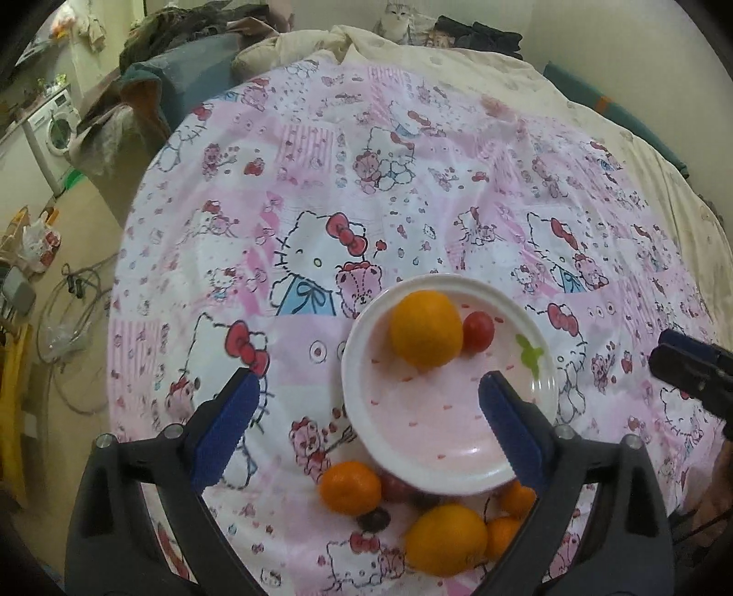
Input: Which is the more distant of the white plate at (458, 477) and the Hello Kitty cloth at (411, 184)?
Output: the Hello Kitty cloth
